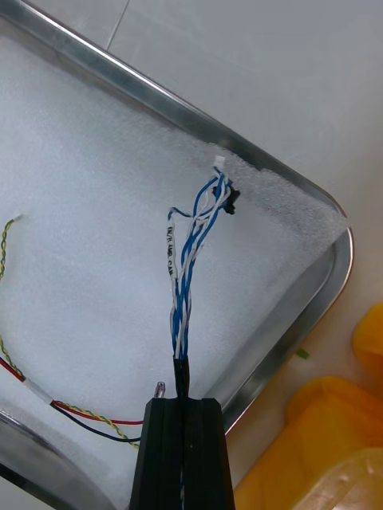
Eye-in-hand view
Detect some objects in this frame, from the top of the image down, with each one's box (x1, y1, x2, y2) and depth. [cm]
metal tray: [0, 0, 353, 431]; 16.1 cm
white foam sheet: [0, 36, 347, 508]; 18.3 cm
yellow plastic object: [235, 377, 383, 510]; 14.5 cm

